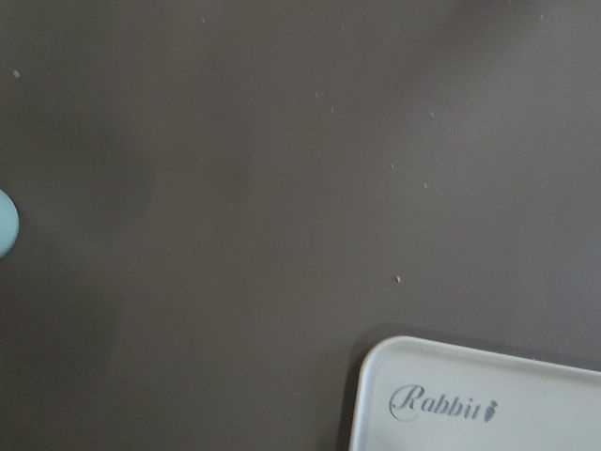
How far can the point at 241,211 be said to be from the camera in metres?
0.348

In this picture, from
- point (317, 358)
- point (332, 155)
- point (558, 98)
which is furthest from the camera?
point (558, 98)

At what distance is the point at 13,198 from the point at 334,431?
0.303m

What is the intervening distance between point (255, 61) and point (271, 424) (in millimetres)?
290

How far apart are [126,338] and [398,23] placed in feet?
1.132

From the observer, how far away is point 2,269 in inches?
12.87

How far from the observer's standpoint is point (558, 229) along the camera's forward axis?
1.204ft

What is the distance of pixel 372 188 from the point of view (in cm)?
35.9

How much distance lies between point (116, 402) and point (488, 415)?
28.0 centimetres

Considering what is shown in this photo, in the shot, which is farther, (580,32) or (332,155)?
(580,32)

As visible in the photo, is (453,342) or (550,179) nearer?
(453,342)

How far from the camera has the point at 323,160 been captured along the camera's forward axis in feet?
1.177

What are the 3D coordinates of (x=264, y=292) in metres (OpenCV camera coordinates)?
(-0.029, 0.050, 0.340)

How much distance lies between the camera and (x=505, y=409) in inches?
13.21

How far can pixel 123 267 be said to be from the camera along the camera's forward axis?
1.099 ft

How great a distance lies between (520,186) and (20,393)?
1.389 feet

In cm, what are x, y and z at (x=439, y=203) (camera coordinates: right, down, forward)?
(11.4, -2.0, 36.1)

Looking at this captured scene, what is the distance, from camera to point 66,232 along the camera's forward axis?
13.21 inches

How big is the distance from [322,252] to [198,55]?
193 mm

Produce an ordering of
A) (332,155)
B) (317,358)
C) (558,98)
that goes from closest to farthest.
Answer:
1. (317,358)
2. (332,155)
3. (558,98)

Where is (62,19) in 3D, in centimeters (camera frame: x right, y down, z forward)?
(-19.8, -17.3, 36.0)

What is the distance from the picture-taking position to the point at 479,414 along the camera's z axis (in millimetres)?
334
